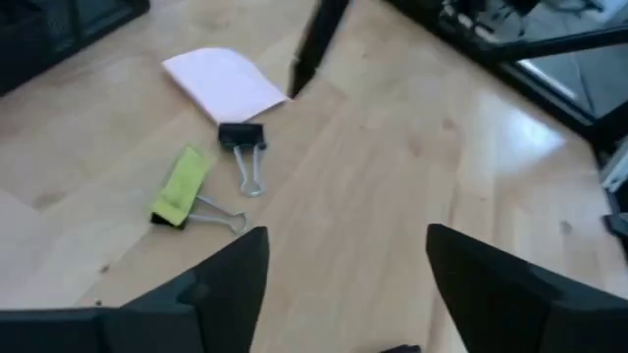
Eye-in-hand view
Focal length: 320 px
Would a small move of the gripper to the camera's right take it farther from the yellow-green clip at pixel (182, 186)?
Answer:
Yes.
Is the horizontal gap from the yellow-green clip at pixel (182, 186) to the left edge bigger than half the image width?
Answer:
No.
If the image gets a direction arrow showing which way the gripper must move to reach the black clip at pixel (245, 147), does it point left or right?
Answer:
Left.
